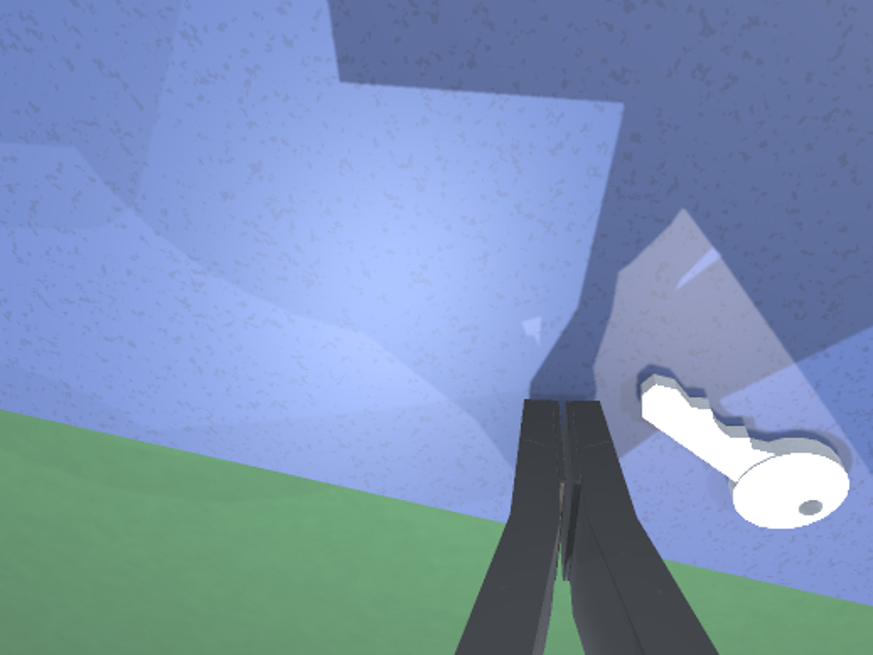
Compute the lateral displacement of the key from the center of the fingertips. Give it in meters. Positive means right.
0.031
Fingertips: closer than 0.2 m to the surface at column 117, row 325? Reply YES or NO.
YES
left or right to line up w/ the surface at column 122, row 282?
left
